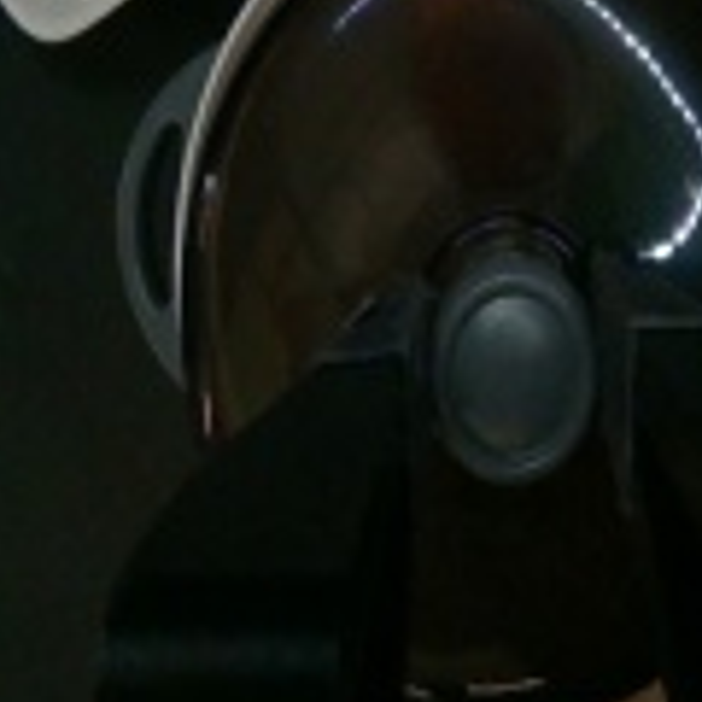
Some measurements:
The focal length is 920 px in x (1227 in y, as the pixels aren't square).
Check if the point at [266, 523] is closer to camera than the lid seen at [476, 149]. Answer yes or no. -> yes
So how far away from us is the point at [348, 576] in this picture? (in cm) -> 7.7 cm
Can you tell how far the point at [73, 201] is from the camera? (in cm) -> 26.0 cm
